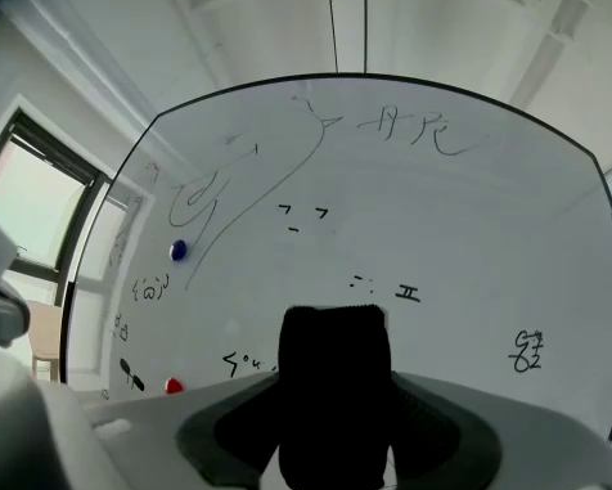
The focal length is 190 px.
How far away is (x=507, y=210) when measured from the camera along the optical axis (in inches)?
6.31

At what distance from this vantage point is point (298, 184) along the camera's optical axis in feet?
0.793

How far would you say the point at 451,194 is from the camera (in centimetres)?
18.6

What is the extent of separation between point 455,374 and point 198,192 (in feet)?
1.315

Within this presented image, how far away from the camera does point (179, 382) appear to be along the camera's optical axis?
18.7 centimetres

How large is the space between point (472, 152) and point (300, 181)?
0.238 meters

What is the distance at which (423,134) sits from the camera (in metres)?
0.229

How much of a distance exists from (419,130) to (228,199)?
284 mm

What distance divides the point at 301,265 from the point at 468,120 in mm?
343

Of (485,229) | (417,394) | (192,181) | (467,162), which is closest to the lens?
(417,394)

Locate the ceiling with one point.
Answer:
(464,13)

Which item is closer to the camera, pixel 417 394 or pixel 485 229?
pixel 417 394

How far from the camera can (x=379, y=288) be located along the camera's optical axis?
0.170 m

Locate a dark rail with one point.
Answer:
(365, 9)

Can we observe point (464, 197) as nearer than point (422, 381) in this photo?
No

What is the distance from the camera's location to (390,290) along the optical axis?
16.7 centimetres

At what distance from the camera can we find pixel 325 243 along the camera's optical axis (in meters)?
0.202

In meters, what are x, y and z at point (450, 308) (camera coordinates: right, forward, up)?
(0.135, 0.144, -0.056)

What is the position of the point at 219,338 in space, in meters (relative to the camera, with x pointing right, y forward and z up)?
(-0.099, 0.194, -0.100)
